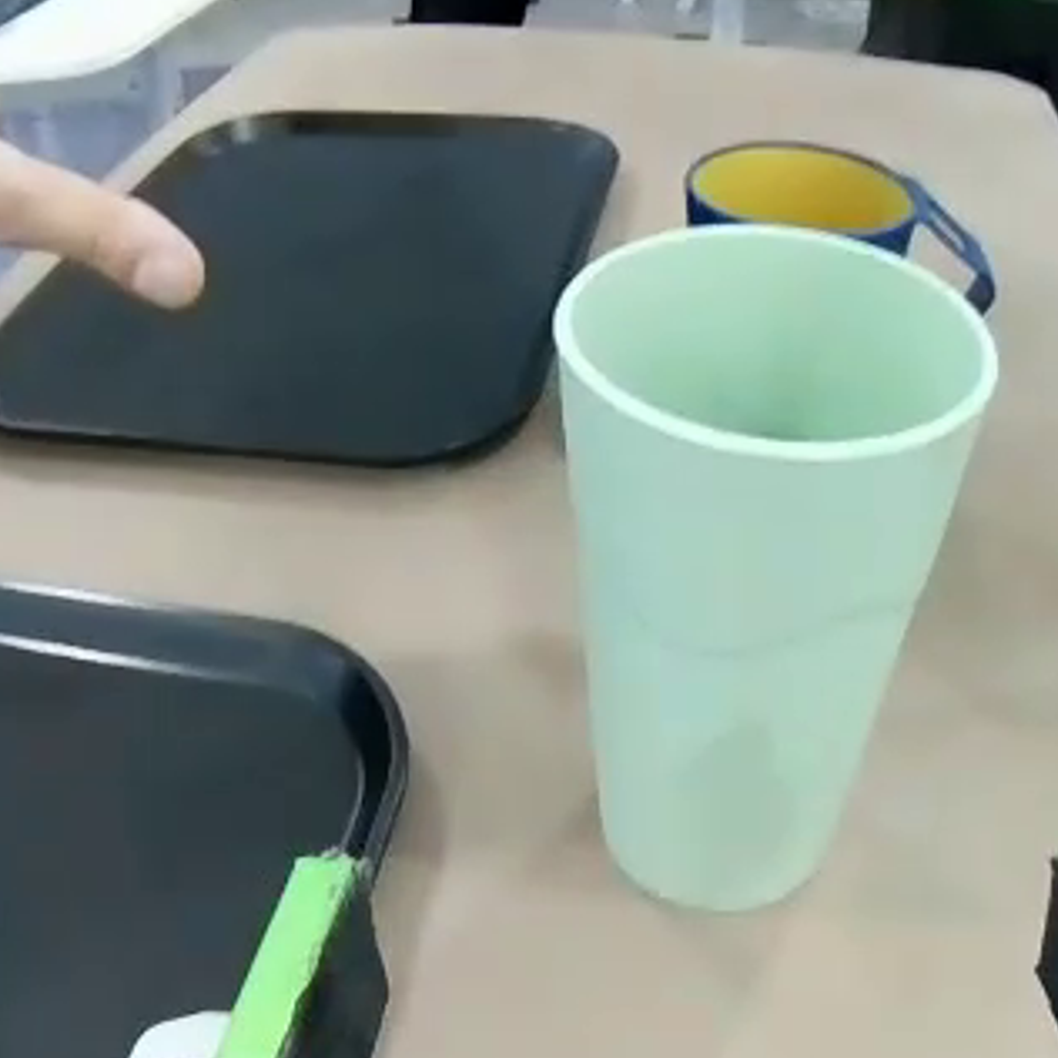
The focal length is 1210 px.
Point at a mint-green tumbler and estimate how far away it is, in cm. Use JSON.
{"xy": [768, 557], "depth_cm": 21.8}
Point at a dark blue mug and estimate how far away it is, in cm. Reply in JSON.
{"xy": [821, 199], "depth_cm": 42.5}
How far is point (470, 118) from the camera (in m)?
0.688
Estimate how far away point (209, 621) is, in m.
0.362
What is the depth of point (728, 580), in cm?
22.4
